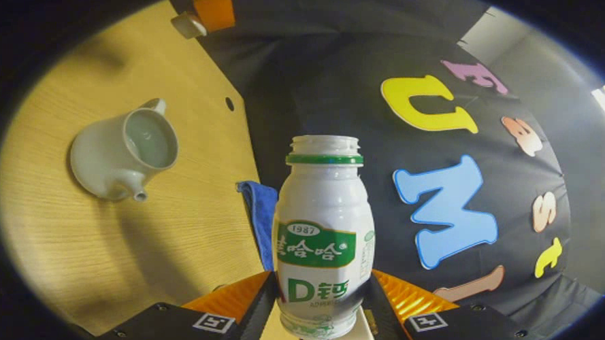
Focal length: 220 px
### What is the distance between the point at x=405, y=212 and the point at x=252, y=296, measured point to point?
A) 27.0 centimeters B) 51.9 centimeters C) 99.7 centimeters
B

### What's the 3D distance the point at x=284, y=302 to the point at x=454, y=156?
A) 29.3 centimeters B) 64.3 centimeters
B

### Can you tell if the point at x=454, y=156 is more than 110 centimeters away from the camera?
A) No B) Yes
A

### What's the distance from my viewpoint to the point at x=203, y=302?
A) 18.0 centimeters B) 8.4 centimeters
B

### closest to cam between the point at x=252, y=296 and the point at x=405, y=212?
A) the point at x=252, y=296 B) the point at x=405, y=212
A

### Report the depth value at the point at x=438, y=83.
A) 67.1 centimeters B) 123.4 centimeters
A

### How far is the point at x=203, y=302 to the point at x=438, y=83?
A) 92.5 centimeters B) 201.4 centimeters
A

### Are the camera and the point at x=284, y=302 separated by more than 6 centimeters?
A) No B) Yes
B

